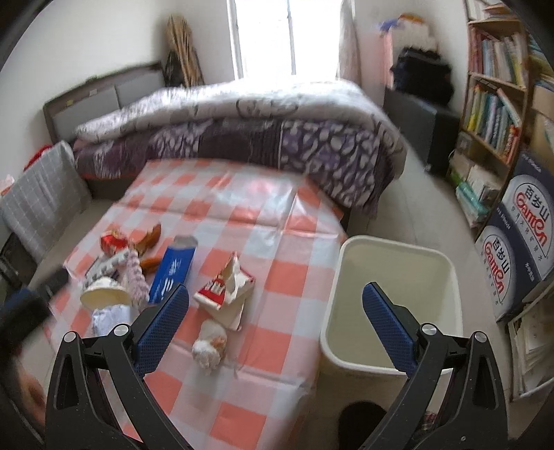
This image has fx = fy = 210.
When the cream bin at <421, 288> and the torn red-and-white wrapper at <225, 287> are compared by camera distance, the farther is the cream bin.
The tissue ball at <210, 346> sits 206 millimeters from the camera.
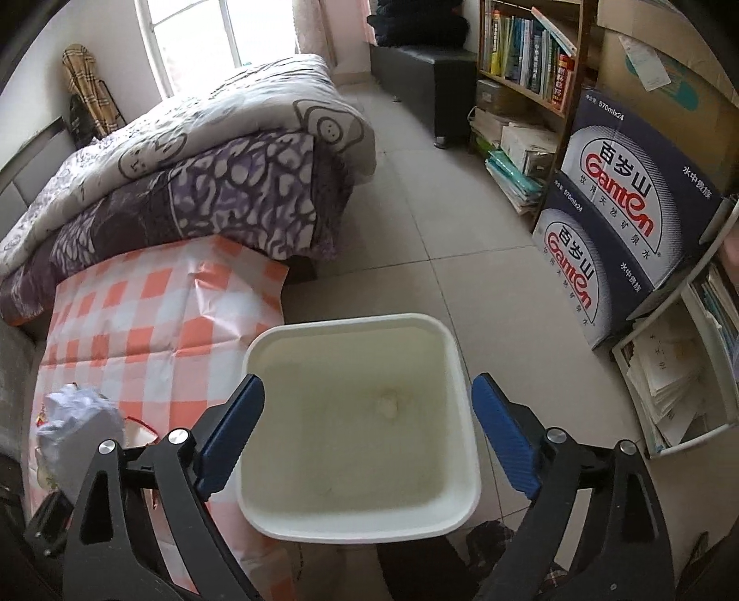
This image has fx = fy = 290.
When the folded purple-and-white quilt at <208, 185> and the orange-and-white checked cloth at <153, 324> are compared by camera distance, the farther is the folded purple-and-white quilt.
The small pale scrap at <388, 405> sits 418 millimeters from the camera.
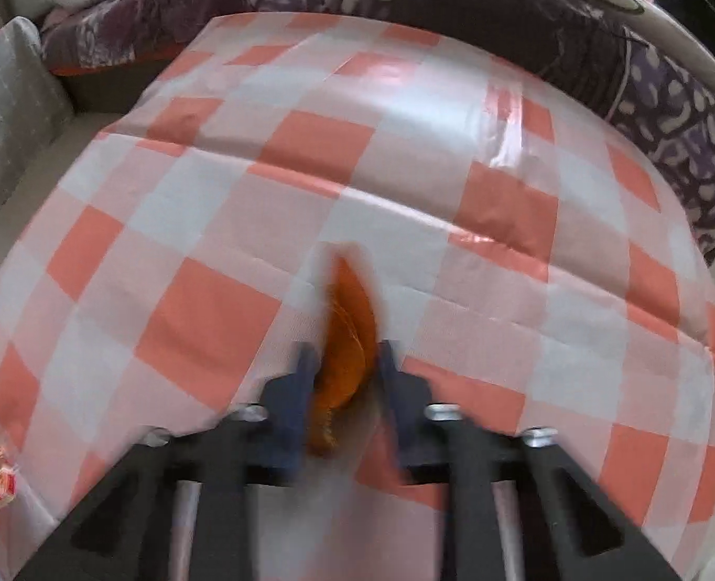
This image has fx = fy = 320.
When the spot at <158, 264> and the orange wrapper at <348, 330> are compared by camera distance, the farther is the spot at <158, 264>.
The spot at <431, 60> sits 222 millimeters from the camera.
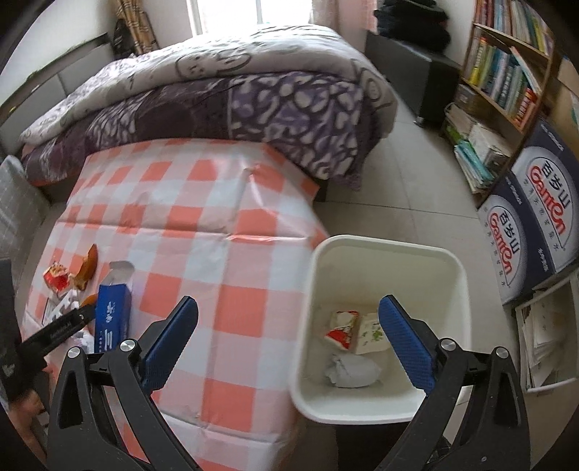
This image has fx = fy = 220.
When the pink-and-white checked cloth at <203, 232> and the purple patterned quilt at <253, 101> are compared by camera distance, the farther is the purple patterned quilt.
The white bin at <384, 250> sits 278 millimeters from the camera.
